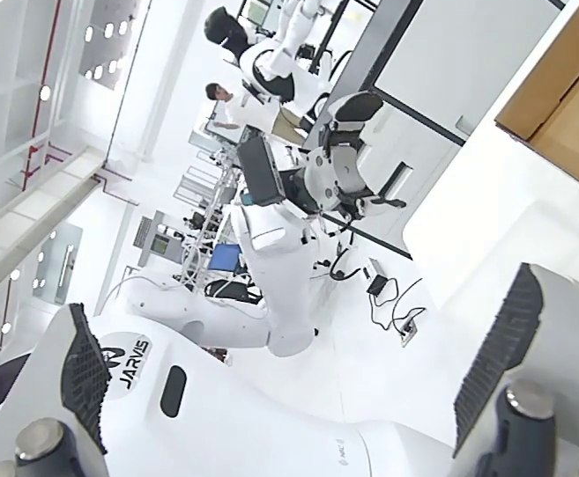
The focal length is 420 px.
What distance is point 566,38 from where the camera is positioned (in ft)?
2.028

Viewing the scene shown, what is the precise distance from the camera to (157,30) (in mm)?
5094

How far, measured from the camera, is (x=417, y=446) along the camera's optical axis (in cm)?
54.0

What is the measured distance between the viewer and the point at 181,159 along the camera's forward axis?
220.57 inches

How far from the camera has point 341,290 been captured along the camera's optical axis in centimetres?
328.9

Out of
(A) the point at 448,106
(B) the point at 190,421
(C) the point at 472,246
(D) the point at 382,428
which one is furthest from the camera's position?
(A) the point at 448,106

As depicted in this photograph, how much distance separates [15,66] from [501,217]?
5.162 meters

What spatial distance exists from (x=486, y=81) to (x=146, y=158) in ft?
17.201

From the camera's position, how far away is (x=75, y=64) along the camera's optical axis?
514.4cm

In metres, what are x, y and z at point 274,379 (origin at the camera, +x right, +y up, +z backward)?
(-0.187, -1.283, -3.751)

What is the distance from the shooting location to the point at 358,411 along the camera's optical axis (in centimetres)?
225.6

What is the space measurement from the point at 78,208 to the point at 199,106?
6.492ft

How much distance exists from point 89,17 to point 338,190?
5.632 meters

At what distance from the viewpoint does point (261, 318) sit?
0.754m

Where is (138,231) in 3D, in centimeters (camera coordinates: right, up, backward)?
(-202.5, 7.0, -565.0)

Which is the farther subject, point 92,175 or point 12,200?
point 92,175

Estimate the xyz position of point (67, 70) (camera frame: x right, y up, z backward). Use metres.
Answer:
(-2.583, 1.912, -5.107)

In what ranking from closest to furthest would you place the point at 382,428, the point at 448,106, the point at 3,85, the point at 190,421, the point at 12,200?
the point at 190,421
the point at 382,428
the point at 448,106
the point at 3,85
the point at 12,200

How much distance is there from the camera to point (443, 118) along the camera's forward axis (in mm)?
1061

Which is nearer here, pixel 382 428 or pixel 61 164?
pixel 382 428

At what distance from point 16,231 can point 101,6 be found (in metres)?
2.705

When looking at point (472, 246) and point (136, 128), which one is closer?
point (472, 246)

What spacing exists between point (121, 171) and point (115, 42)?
151.8 cm
